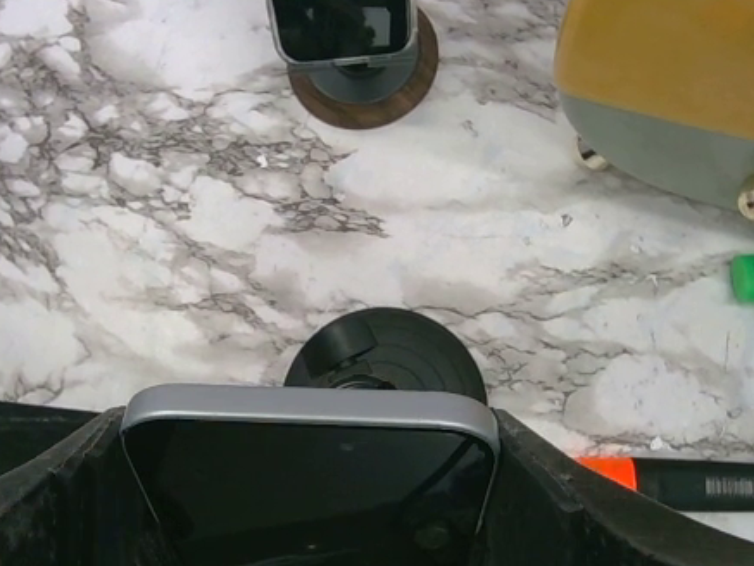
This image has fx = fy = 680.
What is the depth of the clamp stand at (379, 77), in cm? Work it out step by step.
Physical size ≈ 8.7 cm
Opposite edges: (309, 110), (437, 51)
Size in pixels = √((437 − 309)² + (110 − 51)²) = 141 px
Distance = focal length × physical size / size in pixels = 680 × 8.7 / 141 = 42.0 cm
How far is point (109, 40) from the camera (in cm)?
45.0
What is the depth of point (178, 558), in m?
0.156
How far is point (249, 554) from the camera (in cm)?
15.4
